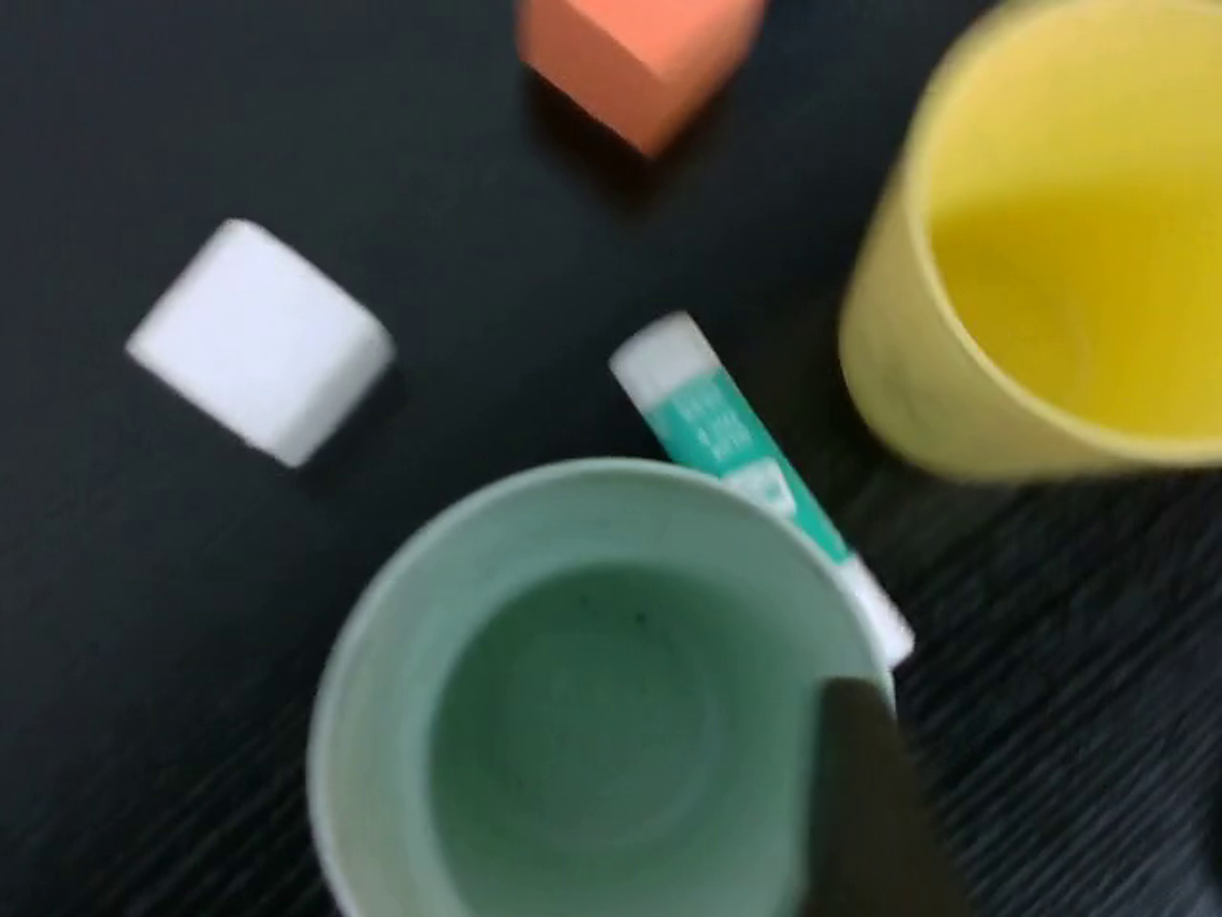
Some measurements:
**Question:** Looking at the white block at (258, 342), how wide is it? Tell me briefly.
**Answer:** 45 mm, roughly.

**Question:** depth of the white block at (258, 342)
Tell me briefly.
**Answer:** 236 mm from the camera.

